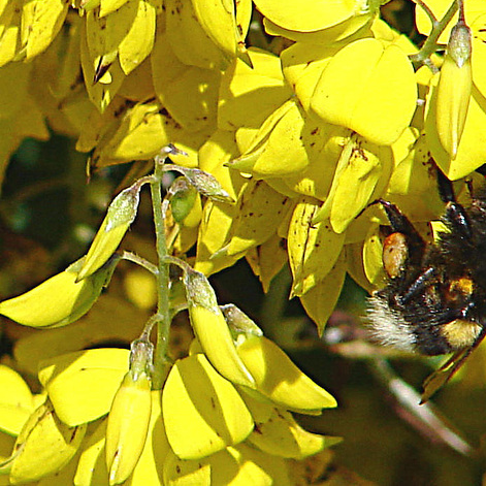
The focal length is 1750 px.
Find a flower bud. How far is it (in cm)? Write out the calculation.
Position in the image: (130, 415)
Opposite edges: (116, 483), (144, 342)
Apparent span = √((144 - 116)² + (483 - 342)²) = 144 px
Physical span ≈ 1.1 cm
Depth = focal length · physical span / apparent span = 1750 · 1.1 / 144 = 13.4 cm
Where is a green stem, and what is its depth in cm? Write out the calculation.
Position in the image: (162, 277)
Opposite edges: (160, 155), (162, 386)
Apparent span = √((162 - 160)² + (386 - 155)²) = 231 px
Physical span ≈ 1.9 cm
Depth = focal length · physical span / apparent span = 1750 · 1.9 / 231 = 14.4 cm
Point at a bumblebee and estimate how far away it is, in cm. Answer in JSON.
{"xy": [464, 264], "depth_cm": 15.2}
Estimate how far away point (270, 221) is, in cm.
14.5
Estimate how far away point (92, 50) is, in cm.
14.3
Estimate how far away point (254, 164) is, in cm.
13.5
